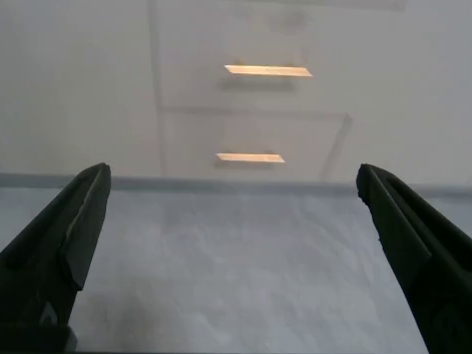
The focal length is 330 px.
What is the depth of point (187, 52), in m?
0.561
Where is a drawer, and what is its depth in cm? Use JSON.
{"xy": [203, 135], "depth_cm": 69.5}
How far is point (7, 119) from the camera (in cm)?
66.7
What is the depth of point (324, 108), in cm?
65.2
